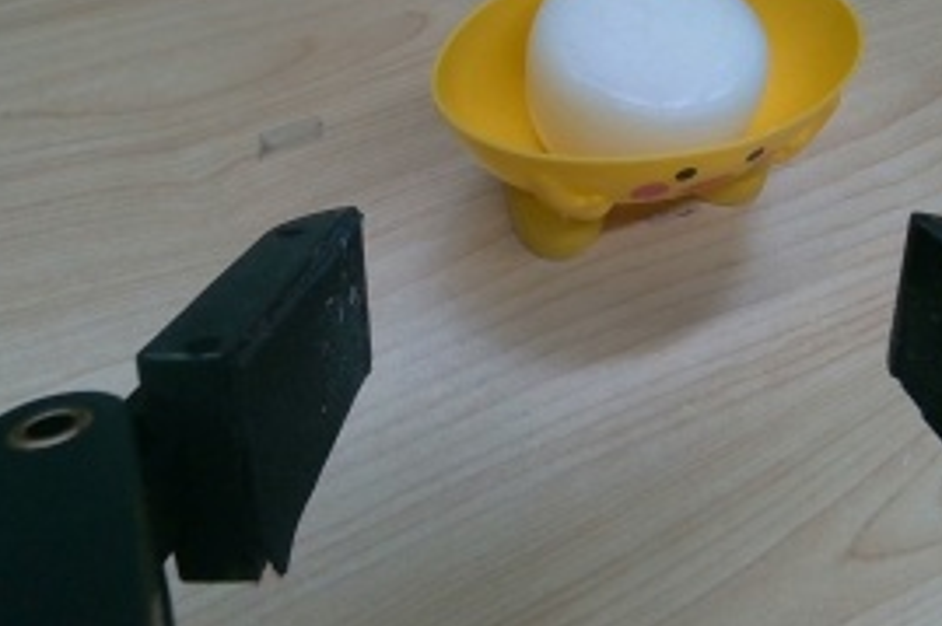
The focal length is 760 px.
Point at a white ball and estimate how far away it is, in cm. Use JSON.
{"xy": [646, 47], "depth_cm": 19.4}
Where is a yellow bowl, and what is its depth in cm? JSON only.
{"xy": [565, 190], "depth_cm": 19.5}
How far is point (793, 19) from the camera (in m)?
0.234
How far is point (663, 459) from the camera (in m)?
0.202
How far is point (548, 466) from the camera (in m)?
0.198
